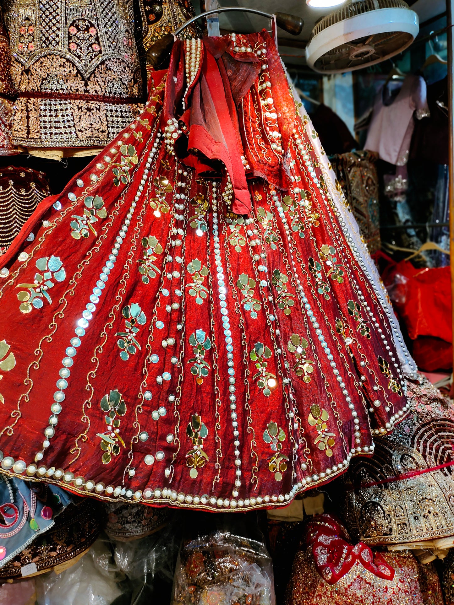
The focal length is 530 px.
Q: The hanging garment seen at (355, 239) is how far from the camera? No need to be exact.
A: 1.36 m
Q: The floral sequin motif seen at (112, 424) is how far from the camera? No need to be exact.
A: 1.00 m
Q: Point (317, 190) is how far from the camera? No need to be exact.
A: 1.30 m
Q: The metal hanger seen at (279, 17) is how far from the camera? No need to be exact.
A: 1.26 m
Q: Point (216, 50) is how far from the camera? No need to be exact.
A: 1.20 m
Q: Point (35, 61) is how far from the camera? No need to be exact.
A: 1.24 m
